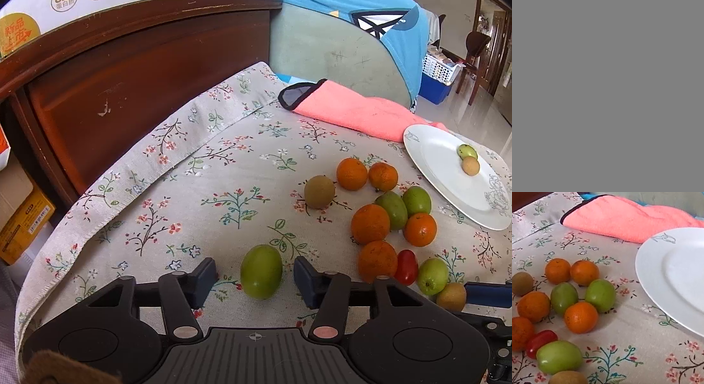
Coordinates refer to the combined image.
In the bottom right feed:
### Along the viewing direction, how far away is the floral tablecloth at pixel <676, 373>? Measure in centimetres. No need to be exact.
17 centimetres

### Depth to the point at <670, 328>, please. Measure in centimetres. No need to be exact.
20 centimetres

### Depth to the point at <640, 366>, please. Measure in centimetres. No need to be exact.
18 centimetres

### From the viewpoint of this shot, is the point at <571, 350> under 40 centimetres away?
Yes

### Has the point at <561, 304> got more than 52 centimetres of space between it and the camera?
No

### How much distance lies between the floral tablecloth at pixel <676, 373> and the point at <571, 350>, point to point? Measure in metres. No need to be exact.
0.09 metres

